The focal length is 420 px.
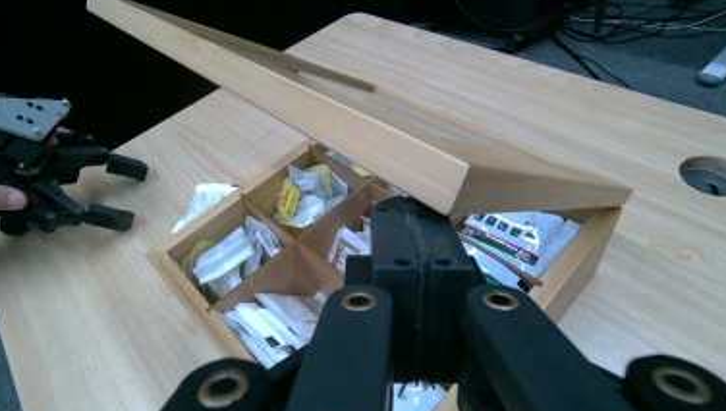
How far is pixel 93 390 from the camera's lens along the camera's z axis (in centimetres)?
31.9

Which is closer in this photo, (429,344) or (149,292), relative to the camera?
(429,344)

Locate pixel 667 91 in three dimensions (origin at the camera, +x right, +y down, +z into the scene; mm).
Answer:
(1038, -389, 1399)

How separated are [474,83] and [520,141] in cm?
11.6

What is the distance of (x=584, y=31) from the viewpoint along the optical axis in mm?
1733

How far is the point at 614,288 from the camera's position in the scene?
300 mm

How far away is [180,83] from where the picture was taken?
1115 mm

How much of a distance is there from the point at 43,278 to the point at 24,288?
1.7 cm

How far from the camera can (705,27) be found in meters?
1.606

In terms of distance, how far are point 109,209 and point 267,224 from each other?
202mm

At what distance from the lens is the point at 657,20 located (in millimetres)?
1667

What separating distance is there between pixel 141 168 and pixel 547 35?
5.854ft

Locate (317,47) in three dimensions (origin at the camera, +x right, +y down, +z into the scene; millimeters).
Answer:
(-68, -238, 629)

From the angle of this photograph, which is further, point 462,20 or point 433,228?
point 462,20

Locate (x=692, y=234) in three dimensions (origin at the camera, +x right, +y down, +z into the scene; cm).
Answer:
(25.4, 2.2, 31.8)

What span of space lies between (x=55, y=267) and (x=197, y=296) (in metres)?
0.246

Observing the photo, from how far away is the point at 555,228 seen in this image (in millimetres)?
262

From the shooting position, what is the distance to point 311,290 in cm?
31.9

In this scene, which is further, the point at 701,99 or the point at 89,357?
the point at 701,99

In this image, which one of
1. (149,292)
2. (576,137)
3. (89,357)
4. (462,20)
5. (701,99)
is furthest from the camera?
(462,20)

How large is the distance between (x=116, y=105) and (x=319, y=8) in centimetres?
69.7

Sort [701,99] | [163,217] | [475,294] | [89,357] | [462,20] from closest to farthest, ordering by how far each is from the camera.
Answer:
[475,294] < [89,357] < [163,217] < [701,99] < [462,20]

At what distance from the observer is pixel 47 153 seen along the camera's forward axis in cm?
40.7
